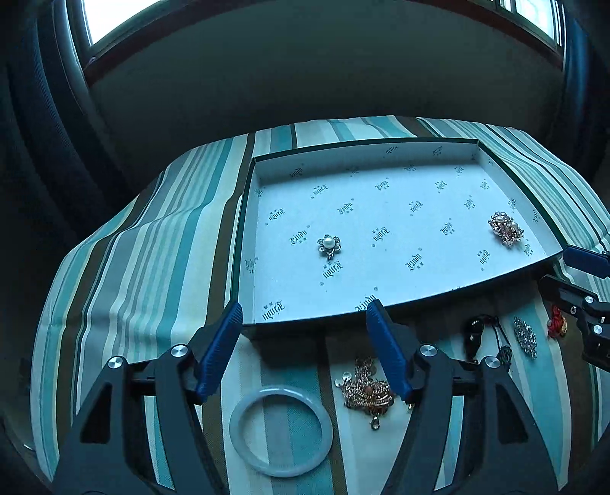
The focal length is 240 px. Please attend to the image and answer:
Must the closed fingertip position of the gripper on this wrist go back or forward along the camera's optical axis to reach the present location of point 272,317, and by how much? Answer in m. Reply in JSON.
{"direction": "forward", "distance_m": 0.044}

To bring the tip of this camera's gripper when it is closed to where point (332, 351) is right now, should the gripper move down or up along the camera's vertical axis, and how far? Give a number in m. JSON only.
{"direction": "down", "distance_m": 0.039}

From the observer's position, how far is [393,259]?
0.19m

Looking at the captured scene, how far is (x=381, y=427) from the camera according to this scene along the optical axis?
0.372 feet

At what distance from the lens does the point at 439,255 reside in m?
0.19

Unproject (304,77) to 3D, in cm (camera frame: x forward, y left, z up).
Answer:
(53.1, 0.0, 47.3)

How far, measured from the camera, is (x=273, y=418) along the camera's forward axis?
127mm

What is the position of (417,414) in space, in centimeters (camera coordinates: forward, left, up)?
(4.8, -3.2, -4.7)

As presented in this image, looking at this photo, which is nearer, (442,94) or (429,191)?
(429,191)

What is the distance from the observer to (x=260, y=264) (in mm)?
208

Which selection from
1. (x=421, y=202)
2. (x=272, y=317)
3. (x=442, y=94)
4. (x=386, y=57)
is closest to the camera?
(x=272, y=317)

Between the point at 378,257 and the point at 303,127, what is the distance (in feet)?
1.08

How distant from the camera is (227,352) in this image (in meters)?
0.09

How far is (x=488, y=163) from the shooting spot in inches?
9.55

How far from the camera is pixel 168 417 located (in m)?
0.04

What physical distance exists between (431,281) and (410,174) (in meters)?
0.15

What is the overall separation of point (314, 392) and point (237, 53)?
2.349ft

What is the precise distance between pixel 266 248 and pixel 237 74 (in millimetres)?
573

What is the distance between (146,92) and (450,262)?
0.82 meters

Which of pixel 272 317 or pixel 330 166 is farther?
pixel 330 166

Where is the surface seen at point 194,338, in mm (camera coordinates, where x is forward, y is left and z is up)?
(83, 45, -37)

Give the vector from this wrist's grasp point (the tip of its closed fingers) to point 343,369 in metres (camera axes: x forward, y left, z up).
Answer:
(0.014, -0.027, -0.050)

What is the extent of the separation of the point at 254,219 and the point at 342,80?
0.57m

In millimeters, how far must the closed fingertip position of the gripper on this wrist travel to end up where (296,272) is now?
69

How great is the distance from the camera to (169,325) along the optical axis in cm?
17.8

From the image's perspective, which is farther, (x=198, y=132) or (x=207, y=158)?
(x=198, y=132)

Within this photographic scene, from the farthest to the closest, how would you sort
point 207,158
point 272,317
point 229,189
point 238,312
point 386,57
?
point 386,57 > point 207,158 > point 229,189 > point 272,317 > point 238,312
